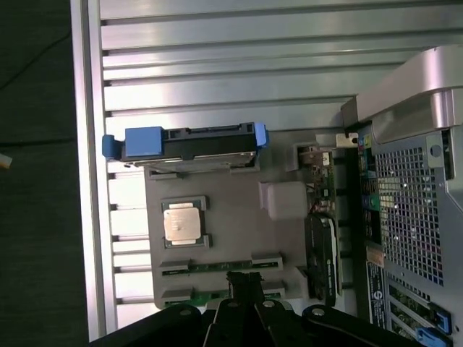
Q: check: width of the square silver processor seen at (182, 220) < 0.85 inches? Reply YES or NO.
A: NO
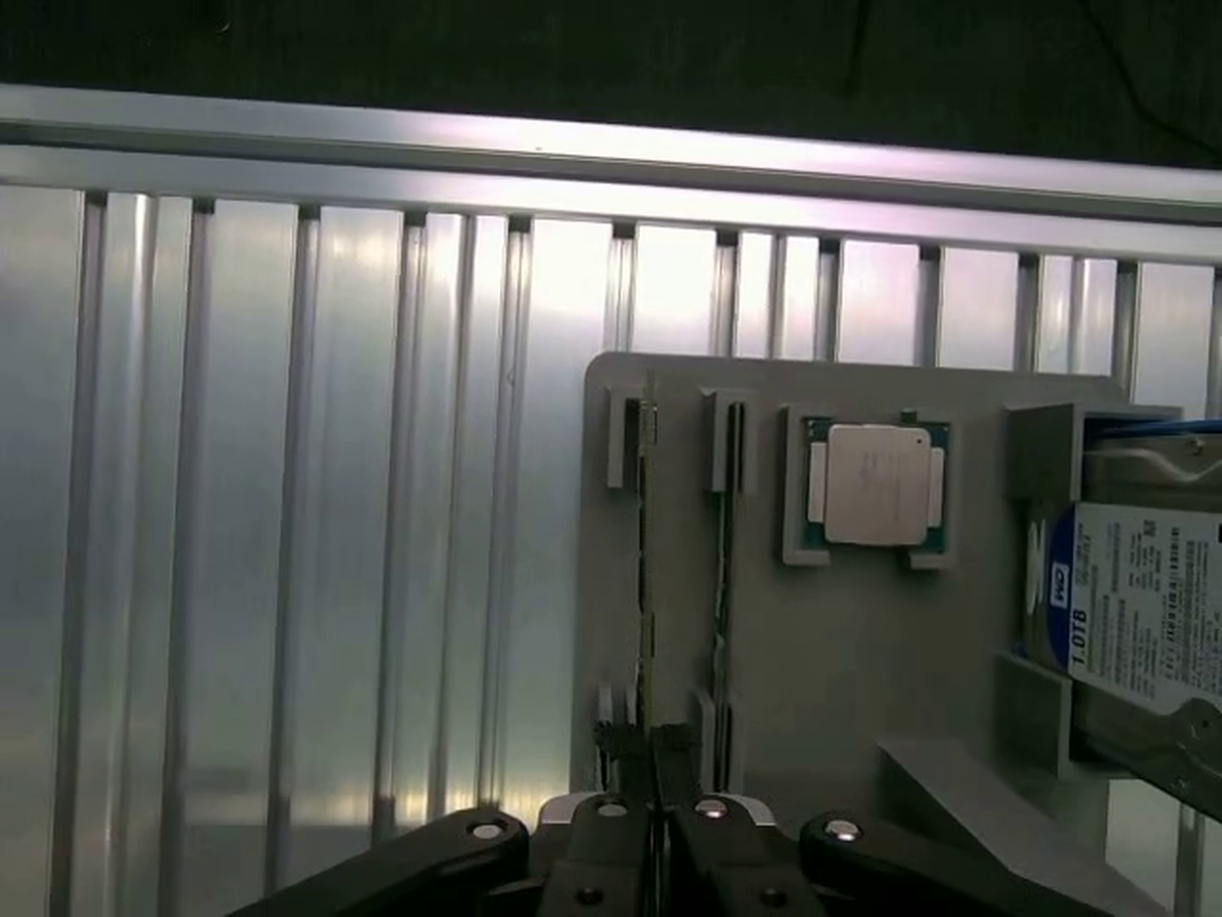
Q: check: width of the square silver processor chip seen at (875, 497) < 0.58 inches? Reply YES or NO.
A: NO
